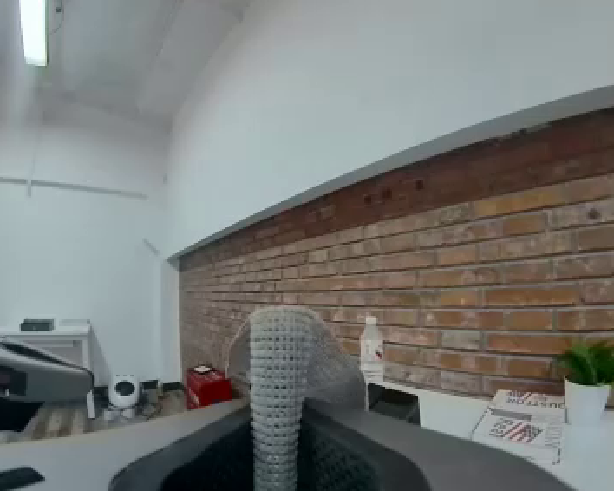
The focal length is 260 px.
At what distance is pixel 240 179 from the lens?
1.369 m

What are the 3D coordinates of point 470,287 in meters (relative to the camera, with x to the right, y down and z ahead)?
(0.449, 0.106, 0.660)

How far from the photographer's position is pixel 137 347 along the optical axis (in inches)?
89.17

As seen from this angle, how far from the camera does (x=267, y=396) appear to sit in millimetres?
76

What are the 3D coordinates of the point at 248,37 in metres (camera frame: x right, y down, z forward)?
(-0.358, -1.434, 1.528)

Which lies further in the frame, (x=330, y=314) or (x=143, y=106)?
(x=143, y=106)

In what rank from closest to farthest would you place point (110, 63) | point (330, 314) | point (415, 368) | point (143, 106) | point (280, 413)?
1. point (280, 413)
2. point (415, 368)
3. point (330, 314)
4. point (110, 63)
5. point (143, 106)

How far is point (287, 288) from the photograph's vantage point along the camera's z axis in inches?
48.39

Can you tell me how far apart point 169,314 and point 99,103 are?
104.04 inches

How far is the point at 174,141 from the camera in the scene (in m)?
2.722

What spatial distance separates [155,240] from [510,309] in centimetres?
299.8

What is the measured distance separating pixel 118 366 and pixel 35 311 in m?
1.017

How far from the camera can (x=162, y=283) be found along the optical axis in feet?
8.294

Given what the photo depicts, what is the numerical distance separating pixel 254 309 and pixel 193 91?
2378mm

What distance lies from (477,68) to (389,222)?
1.695 feet

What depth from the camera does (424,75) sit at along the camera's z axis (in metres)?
0.653

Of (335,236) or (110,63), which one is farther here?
(110,63)

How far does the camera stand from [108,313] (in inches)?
84.93

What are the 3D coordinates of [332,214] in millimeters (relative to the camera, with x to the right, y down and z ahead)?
(103, -127, 1065)

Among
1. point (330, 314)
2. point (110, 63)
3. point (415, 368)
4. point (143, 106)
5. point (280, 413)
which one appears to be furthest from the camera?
point (143, 106)

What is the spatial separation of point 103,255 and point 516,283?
3.104 meters

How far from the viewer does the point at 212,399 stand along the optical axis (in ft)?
4.400

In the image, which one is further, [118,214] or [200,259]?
[118,214]
